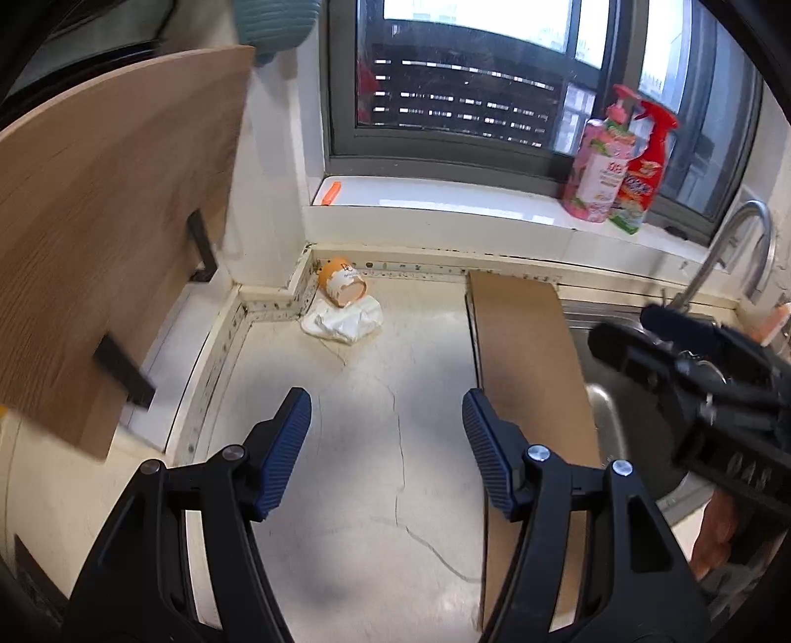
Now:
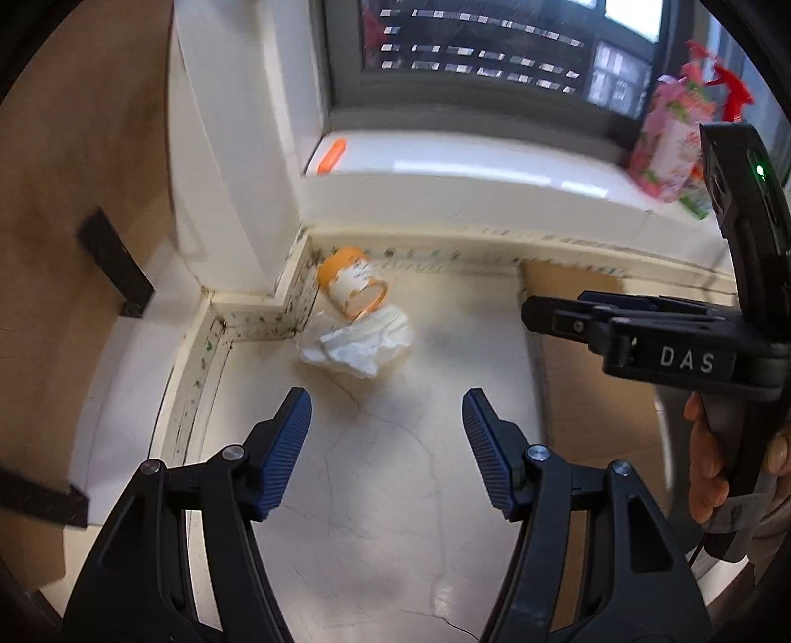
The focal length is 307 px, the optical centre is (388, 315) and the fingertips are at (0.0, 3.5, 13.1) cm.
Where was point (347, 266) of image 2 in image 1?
[339, 269]
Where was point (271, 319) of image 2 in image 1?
[283, 305]
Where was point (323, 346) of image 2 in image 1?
[320, 322]
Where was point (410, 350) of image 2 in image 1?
[381, 328]
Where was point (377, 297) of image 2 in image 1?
[360, 293]
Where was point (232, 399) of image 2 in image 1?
[249, 362]
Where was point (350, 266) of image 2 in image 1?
[341, 269]
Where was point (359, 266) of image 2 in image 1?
[348, 270]
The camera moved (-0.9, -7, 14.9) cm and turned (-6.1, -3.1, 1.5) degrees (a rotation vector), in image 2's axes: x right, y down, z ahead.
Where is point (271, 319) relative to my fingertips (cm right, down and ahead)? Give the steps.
Same point in image 1: (283, 305)
Lens distortion: small
Without the rotation = (283, 305) rotated by (6.1, 3.1, -1.5) degrees = (300, 275)
Shift in y = 275 − 319 = -44 px
Pixels from centre = 275 − 315 = -40 px
Depth = (focal length × move down − pixels from centre × move ahead) ÷ shift = (307 × (-7) − (-40) × 14.9) ÷ (-44) = (-2149 − (-596)) ÷ (-44) = -1553 ÷ (-44) = 35.3 cm
Right of the camera ≈ -14.2 cm
Down from the camera ≈ 0.5 cm
Offset = (right, down, depth) − fingertips = (-14.2, 0.5, 35.3) − (0.0, 3.5, 13.1) = (-14.2, -3.0, 22.2) cm
Would closing now pinch that exact spot? no
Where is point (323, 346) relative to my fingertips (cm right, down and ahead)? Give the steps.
Same point in image 1: (320, 322)
Lens distortion: small
Without the rotation = (320, 322) rotated by (6.1, 3.1, -1.5) degrees = (337, 291)
Shift in y = 291 − 346 = -55 px
Pixels from centre = 291 − 315 = -24 px
Depth = (focal length × move down − pixels from centre × move ahead) ÷ shift = (307 × (-7) − (-24) × 14.9) ÷ (-55) = (-2149 − (-357.6)) ÷ (-55) = -1791.4 ÷ (-55) = 32.6 cm
Right of the camera ≈ -7.1 cm
Down from the camera ≈ 3.3 cm
Offset = (right, down, depth) − fingertips = (-7.1, 3.3, 32.6) − (0.0, 3.5, 13.1) = (-7.1, -0.2, 19.5) cm
Would closing now pinch that exact spot? no
